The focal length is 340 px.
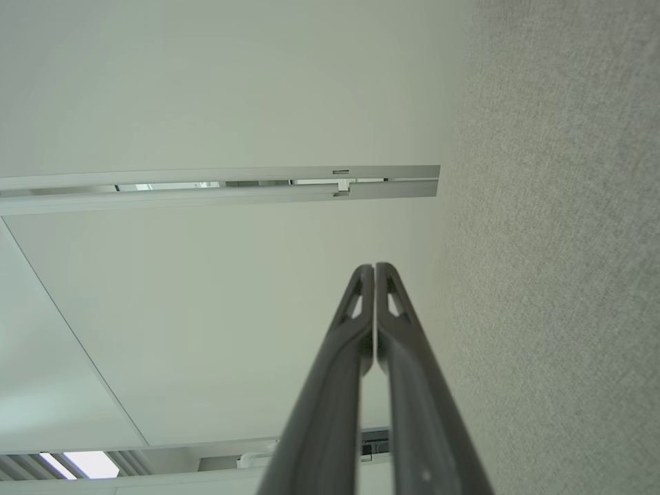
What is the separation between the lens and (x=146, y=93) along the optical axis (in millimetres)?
670

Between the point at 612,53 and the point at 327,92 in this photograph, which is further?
the point at 327,92

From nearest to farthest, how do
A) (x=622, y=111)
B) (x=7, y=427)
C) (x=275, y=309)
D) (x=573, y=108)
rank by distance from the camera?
1. (x=622, y=111)
2. (x=573, y=108)
3. (x=275, y=309)
4. (x=7, y=427)

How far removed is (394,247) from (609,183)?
2.301 feet

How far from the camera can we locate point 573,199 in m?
0.178

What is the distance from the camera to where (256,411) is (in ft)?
3.992

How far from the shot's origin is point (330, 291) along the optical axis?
0.931m

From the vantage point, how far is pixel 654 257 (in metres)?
0.129

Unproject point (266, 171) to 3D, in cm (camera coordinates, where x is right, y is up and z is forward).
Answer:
(-13.7, 16.6, 75.0)

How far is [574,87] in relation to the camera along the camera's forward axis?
0.573 ft

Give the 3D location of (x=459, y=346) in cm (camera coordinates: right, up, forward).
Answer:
(14.1, -10.8, 35.6)

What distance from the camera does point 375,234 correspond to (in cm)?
83.3

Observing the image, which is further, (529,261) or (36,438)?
(36,438)

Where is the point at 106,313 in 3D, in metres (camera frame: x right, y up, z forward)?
(-0.607, -0.179, 0.967)

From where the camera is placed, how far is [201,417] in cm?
123.2

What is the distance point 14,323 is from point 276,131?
888mm

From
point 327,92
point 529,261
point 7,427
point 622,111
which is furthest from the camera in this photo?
point 7,427

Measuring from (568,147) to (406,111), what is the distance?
0.536m

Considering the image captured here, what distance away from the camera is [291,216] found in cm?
81.0

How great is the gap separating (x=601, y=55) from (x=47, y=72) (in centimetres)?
86.4

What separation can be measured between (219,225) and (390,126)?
45.4 cm

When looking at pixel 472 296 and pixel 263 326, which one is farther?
pixel 263 326

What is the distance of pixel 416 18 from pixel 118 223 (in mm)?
768
